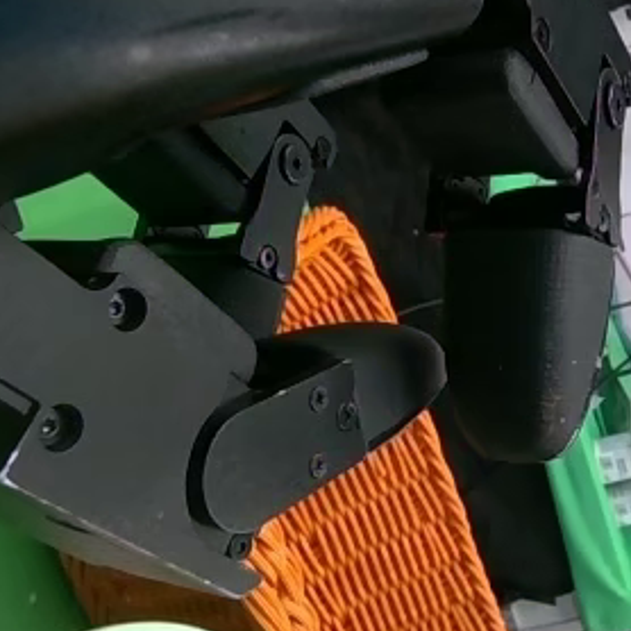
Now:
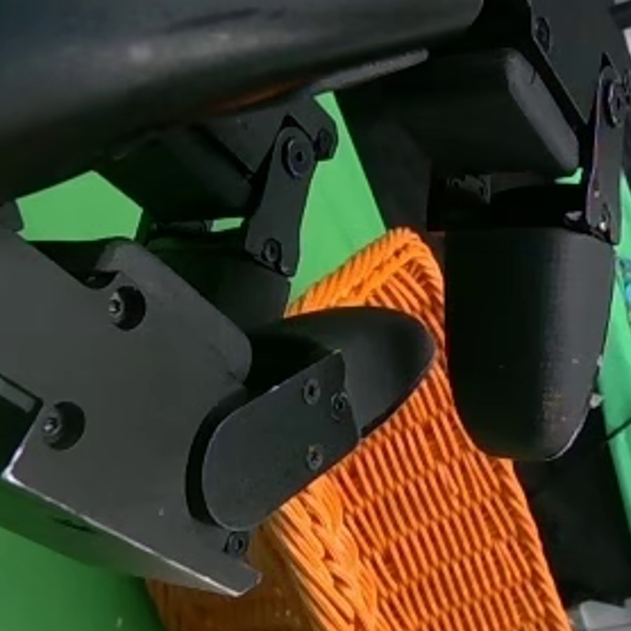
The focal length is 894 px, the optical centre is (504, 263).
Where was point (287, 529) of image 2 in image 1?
hidden
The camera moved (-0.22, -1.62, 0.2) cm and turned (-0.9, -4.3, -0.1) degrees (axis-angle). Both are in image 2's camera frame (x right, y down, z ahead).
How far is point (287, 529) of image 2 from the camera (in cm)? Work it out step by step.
In image 1: hidden, so can't triangulate
Depth by eye ≈ 24.7 cm
